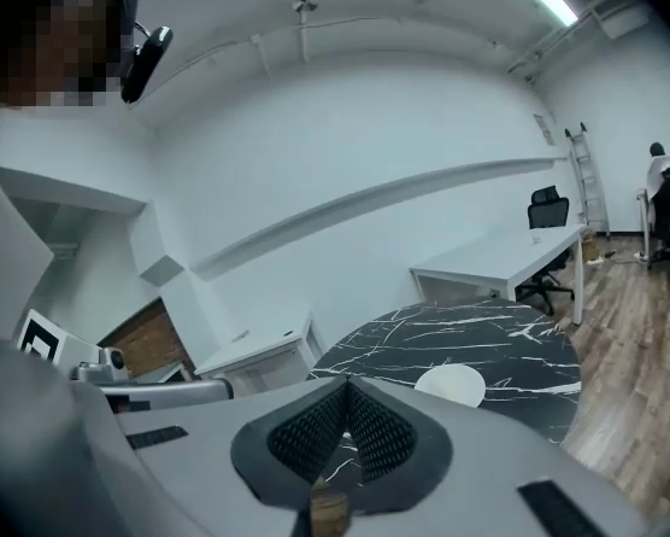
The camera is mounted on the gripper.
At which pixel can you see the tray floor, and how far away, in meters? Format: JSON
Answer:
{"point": null, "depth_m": null}
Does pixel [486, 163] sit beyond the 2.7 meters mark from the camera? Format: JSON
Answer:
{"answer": false}
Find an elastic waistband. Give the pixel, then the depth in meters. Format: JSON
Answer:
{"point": null, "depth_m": null}
